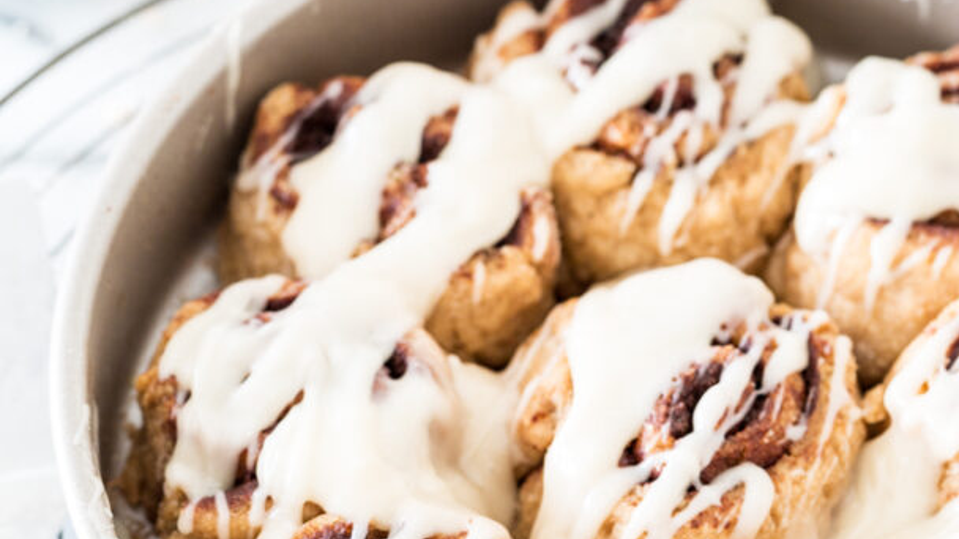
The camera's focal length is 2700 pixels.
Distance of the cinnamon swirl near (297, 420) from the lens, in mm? 527 mm.
